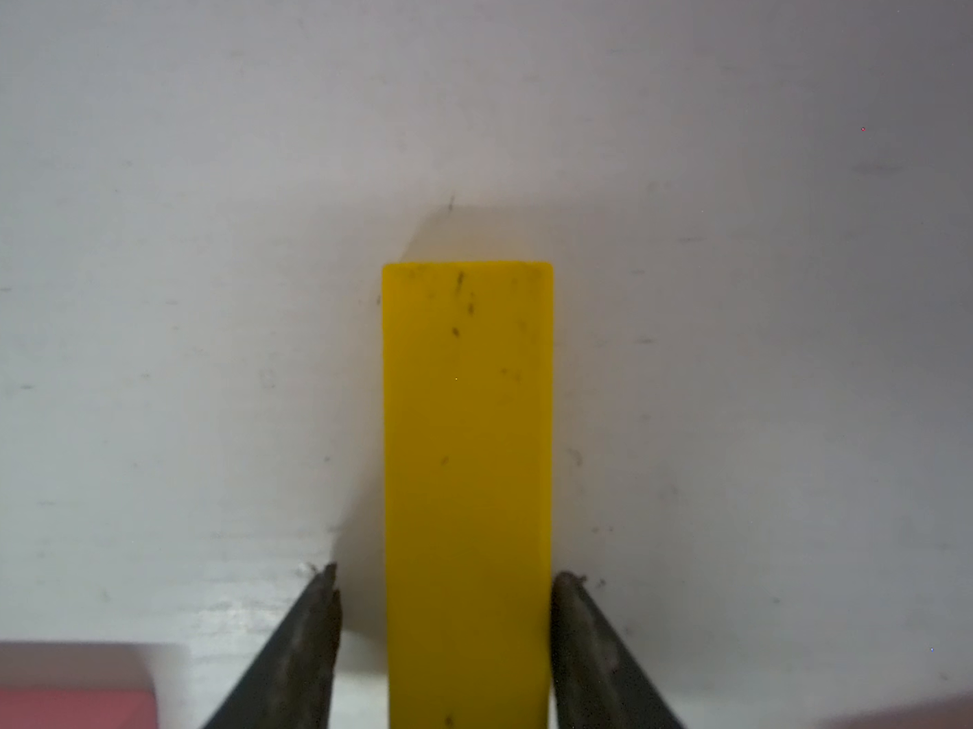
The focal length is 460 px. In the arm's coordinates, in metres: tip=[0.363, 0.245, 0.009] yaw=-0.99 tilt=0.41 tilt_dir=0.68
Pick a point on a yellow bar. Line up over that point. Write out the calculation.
Yellow bar: pixel (469, 484)
Spot straight below the gripper: (453, 605)
Error right in the picture ≈ 0.002 m
Error up in the picture ≈ 0.029 m
Picture right, in the arm's axes = (cos(yaw), sin(yaw)) = (cos(-0.99), sin(-0.99)) = (0.549, -0.836)
Picture up, in the arm's axes = (-sin(yaw), cos(yaw)) = (0.836, 0.549)
Move = error right * picture right + error up * picture up = 0.002 * (0.549, -0.836) + 0.029 * (0.836, 0.549) = (0.025, 0.014) m
Goal = tip + move = (0.363, 0.245) + (0.025, 0.014) = (0.388, 0.259) m
Distance to move = sqrt(0.025^2 + 0.014^2) = 0.029 m
Already lined up (within 0.02 m)? 0.029 >= 0.02, so no
